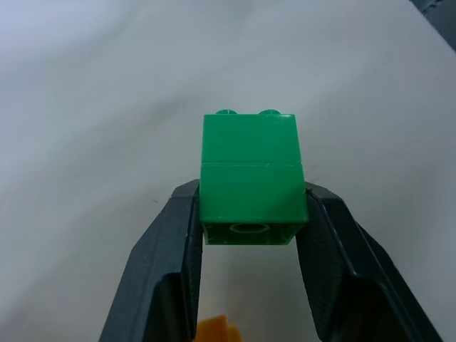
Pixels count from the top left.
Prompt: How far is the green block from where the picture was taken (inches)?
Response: ~3.3 in

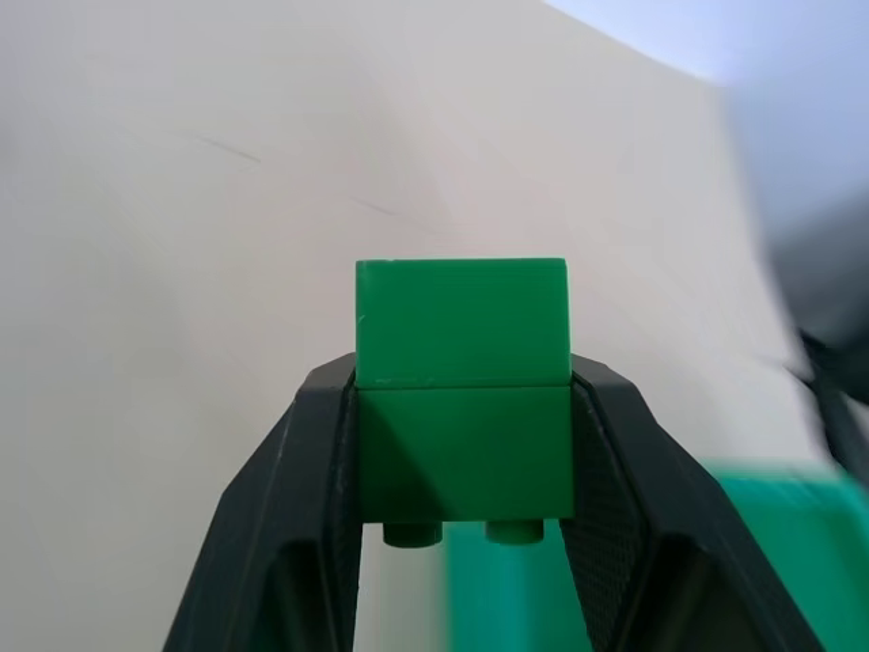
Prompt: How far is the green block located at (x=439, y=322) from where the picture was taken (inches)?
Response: ~3.2 in

